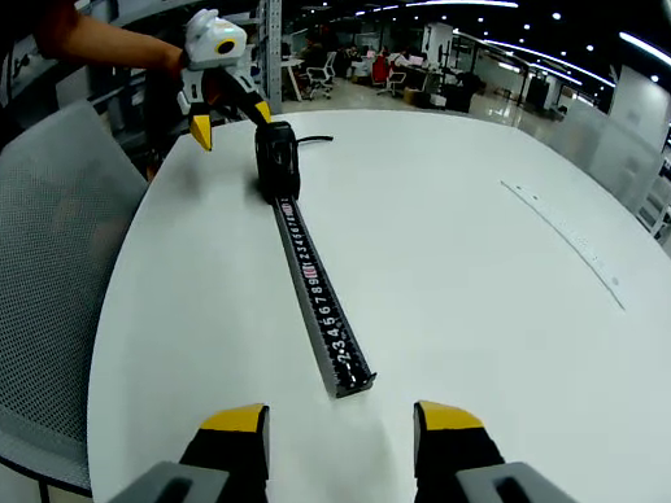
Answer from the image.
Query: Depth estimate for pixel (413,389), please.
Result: approximately 16.0 cm
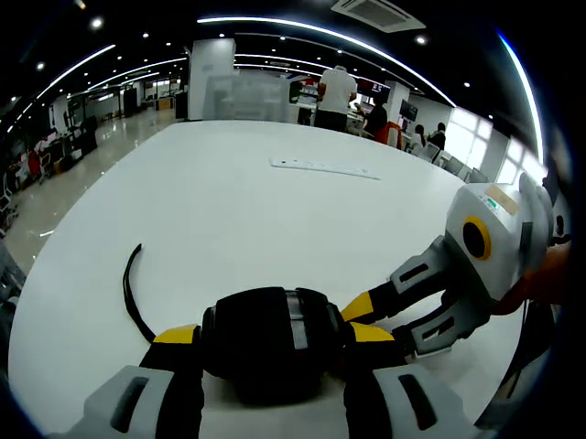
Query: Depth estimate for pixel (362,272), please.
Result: approximately 21.5 cm
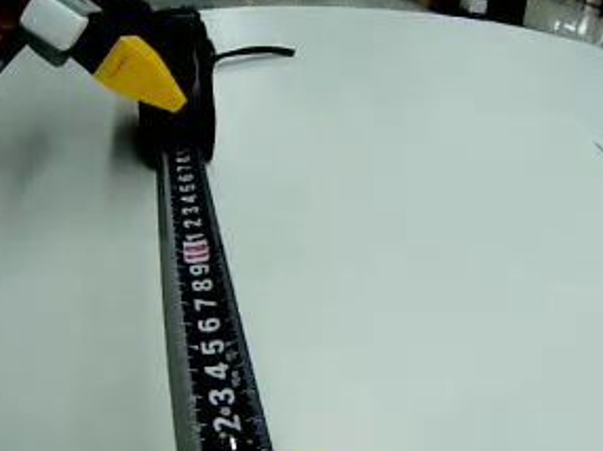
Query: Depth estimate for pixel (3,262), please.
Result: approximately 18.9 cm
